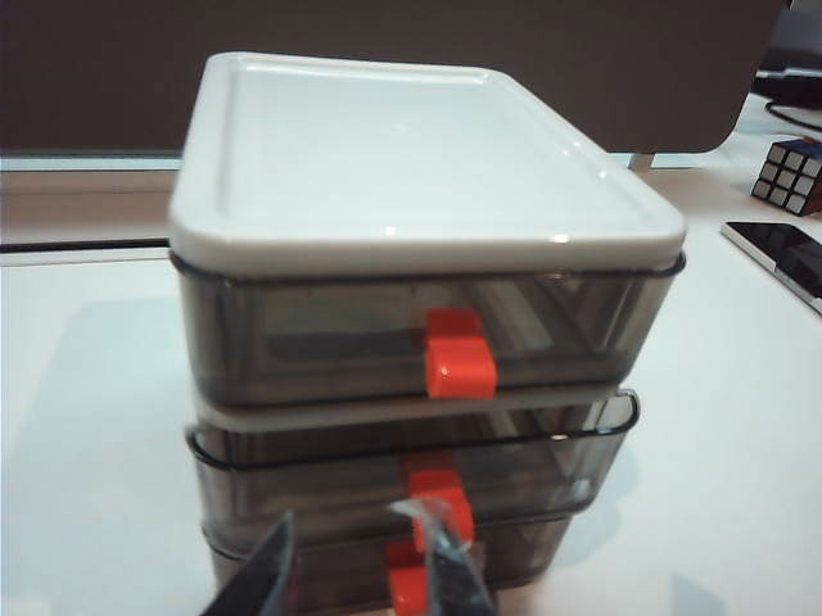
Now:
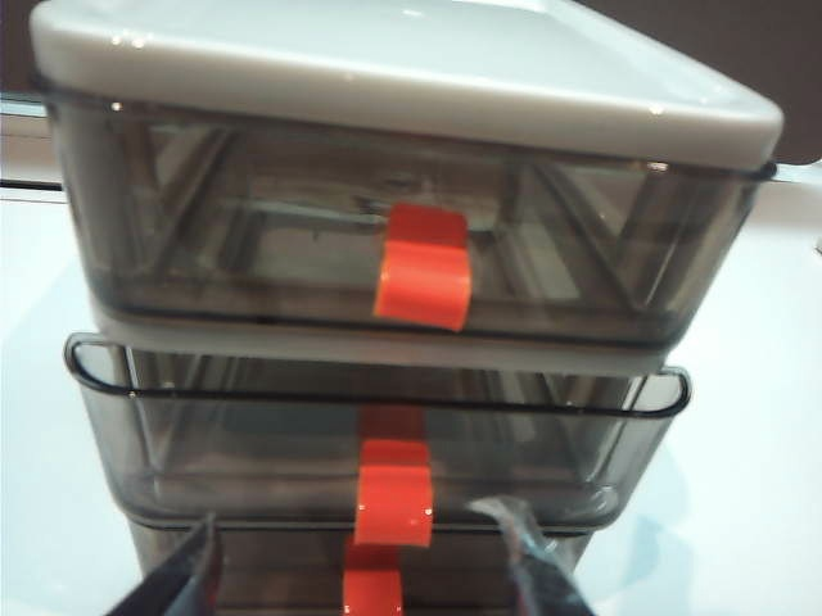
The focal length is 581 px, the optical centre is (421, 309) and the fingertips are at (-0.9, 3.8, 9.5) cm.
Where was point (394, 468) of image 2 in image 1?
[432, 490]
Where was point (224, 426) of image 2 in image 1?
[297, 477]
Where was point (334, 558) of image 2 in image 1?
[380, 562]
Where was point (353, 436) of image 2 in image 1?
[398, 474]
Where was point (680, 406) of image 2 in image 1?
[632, 421]
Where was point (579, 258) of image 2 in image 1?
[547, 310]
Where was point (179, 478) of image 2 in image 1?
[262, 519]
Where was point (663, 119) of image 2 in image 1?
[606, 243]
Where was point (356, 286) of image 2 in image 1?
[399, 367]
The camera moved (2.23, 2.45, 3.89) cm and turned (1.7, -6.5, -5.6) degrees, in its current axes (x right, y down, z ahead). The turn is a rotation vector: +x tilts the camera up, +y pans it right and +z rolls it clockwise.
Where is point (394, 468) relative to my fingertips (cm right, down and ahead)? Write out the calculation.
Same point in image 1: (432, 490)
Lens distortion: small
Corrected for the turn = (432, 490) rotated by (-1.7, 6.5, 5.6) degrees = (480, 514)
Parallax in x = 480 − 394 = 86 px
Pixels from centre = 480 − 421 = 59 px
Depth = (focal length × move right − pixels from centre × move ahead) ÷ parallax = (581 × 2.23 − 59 × 3.89) ÷ 86 = (1295.63 − 229.51) ÷ 86 = 1066.12 ÷ 86 = 12.4 cm
Right of the camera = (x − centre x) × depth ÷ focal length = (394 − 421) × 12.4 ÷ 581 = -0.6 cm
Down from the camera = (y − centre y) × depth ÷ focal length = (468 − 309) × 12.4 ÷ 581 = 3.4 cm
From the fingertips = (right, down, depth) − fingertips = (-0.6, 3.4, 12.4) − (-0.9, 3.8, 9.5) = (0.3, -0.4, 2.9) cm
Between the fingers? no
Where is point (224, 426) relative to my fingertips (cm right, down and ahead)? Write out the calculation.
Same point in image 1: (297, 477)
Lens distortion: small
Corrected for the turn = (297, 477) rotated by (-1.7, 6.5, 5.6) degrees = (347, 483)
Parallax in x = 347 − 224 = 123 px
Pixels from centre = 347 − 421 = -74 px
Depth = (focal length × move right − pixels from centre × move ahead) ÷ parallax = (581 × 2.23 − (-74) × 3.89) ÷ 123 = (1295.63 − (-287.86)) ÷ 123 = 1583.49 ÷ 123 = 12.9 cm
Right of the camera = (x − centre x) × depth ÷ focal length = (224 − 421) × 12.9 ÷ 581 = -4.4 cm
Down from the camera = (y − centre y) × depth ÷ focal length = (426 − 309) × 12.9 ÷ 581 = 2.6 cm
From the fingertips = (right, down, depth) − fingertips = (-4.4, 2.6, 12.9) − (-0.9, 3.8, 9.5) = (-3.5, -1.2, 3.4) cm
Between the fingers? no
